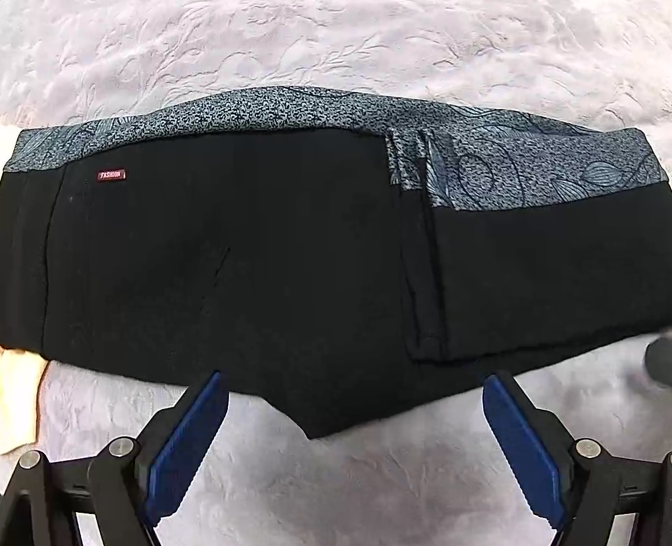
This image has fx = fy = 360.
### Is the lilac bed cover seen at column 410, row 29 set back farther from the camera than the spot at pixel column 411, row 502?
yes

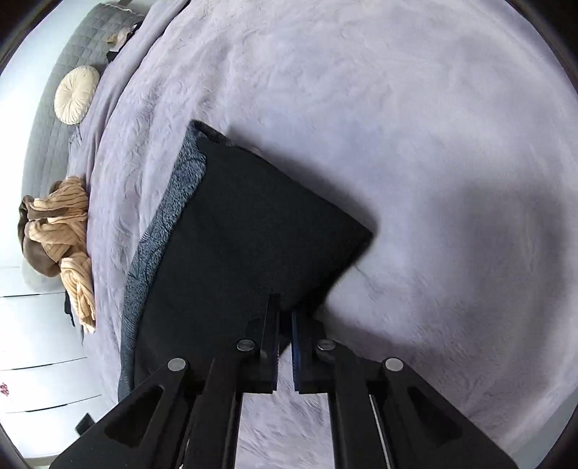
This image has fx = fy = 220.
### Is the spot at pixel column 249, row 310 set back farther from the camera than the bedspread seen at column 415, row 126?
yes

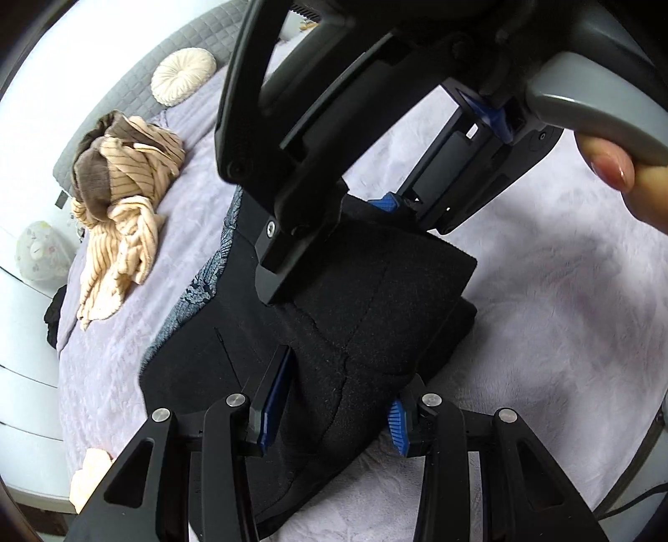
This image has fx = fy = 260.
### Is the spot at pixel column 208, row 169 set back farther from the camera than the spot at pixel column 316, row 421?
yes

